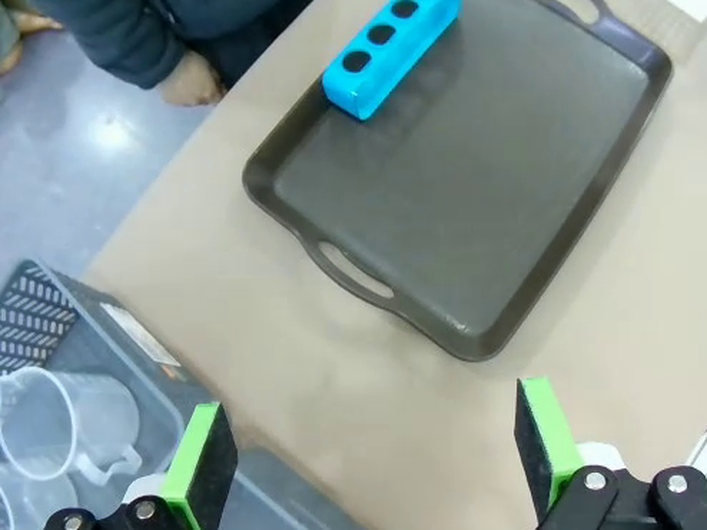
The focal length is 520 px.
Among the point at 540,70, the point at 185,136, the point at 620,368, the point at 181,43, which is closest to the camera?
the point at 620,368

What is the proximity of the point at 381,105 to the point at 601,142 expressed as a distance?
0.734ft

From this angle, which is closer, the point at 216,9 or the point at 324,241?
the point at 324,241

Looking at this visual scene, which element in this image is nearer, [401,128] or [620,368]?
[620,368]

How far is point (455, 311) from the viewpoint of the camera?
0.451m

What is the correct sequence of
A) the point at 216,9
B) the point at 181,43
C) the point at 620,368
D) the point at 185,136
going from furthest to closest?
the point at 185,136, the point at 181,43, the point at 216,9, the point at 620,368

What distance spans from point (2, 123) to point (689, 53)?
7.263 feet

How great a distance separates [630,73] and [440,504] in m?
0.471

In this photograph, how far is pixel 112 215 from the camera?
1538 millimetres

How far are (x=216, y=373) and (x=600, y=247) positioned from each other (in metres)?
0.378

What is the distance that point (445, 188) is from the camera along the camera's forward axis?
18.70 inches

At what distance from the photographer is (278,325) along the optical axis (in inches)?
18.59

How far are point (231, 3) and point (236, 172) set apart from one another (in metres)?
0.215

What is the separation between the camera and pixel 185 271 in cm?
49.5

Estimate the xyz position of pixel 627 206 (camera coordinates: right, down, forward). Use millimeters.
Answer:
(265, -55, 453)

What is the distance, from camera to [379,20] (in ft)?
1.501

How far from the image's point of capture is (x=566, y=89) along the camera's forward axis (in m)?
0.481

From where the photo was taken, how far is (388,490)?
42.9cm

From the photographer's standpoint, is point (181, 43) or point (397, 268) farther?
point (181, 43)

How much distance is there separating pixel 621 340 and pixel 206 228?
411mm

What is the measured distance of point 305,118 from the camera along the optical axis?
0.493m

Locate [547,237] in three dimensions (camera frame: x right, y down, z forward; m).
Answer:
(0.178, -0.025, 0.454)

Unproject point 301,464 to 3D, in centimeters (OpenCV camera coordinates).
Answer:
(-4.6, 18.0, 44.3)
